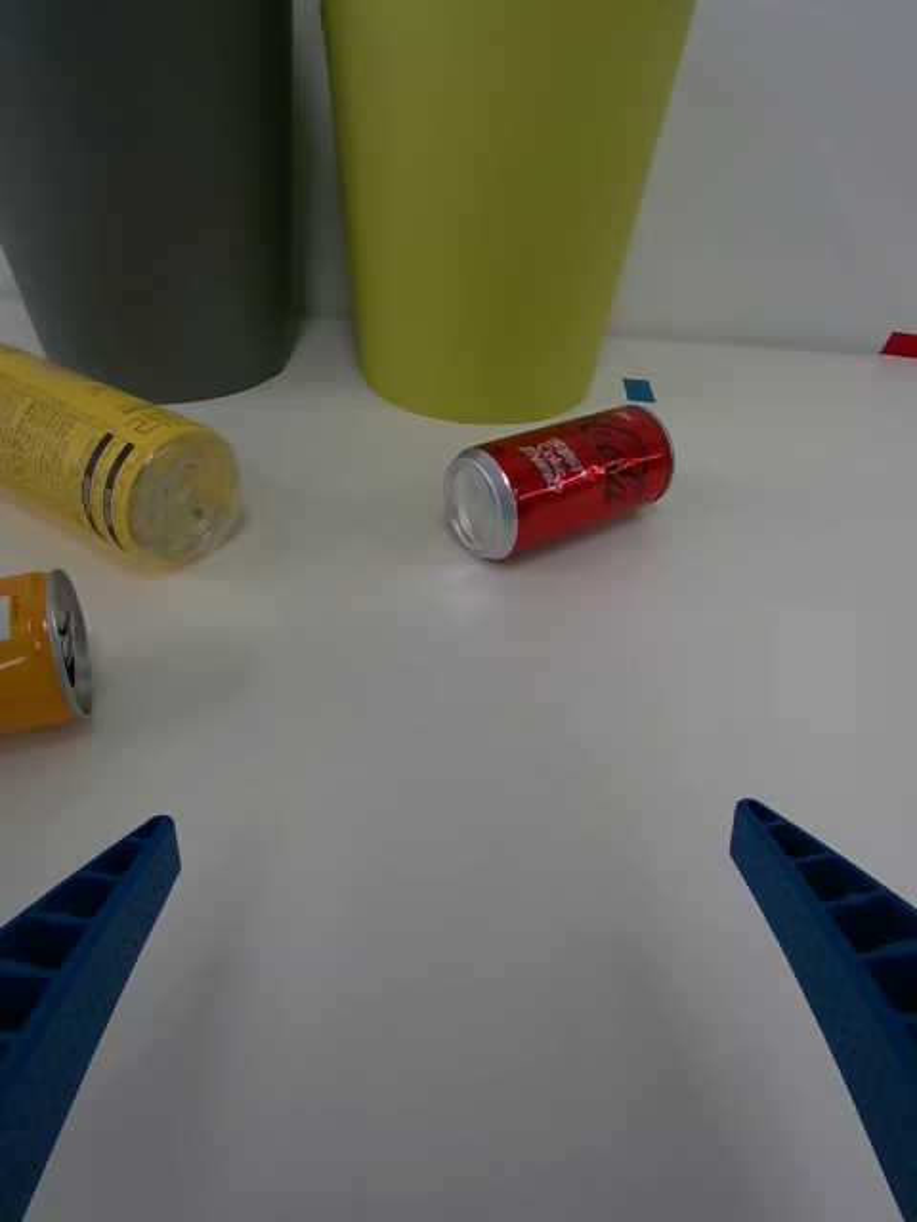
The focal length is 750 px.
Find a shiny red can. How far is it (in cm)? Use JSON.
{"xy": [558, 478], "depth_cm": 33.2}
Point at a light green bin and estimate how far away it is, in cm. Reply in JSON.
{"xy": [501, 191], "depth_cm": 36.9}
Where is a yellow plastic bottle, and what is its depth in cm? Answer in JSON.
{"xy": [109, 474], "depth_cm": 29.6}
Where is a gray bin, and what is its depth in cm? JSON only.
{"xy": [153, 182], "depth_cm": 37.6}
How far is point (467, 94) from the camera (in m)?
0.339
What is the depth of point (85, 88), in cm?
34.2
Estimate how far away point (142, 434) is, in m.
0.299
